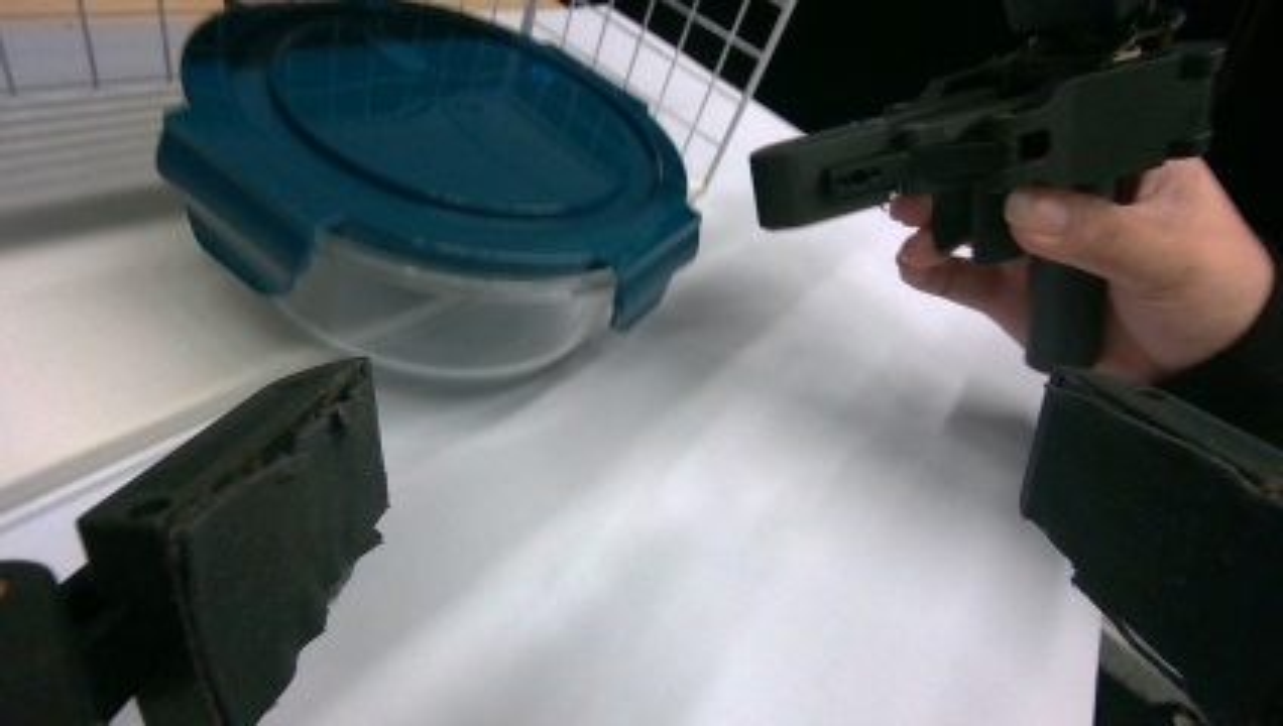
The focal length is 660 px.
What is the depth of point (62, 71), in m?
0.254
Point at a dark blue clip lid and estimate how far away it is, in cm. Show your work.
Pixel: (388, 128)
Endpoints: (163, 132), (685, 181)
Size in the image = sqrt((685 - 163)^2 + (181 - 132)^2) = 524 px
Real size: about 15.6 cm
Distance = focal length * real size / size in the image = 660 * 15.6 / 524 = 19.6 cm
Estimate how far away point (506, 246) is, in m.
0.182
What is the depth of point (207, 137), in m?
0.174
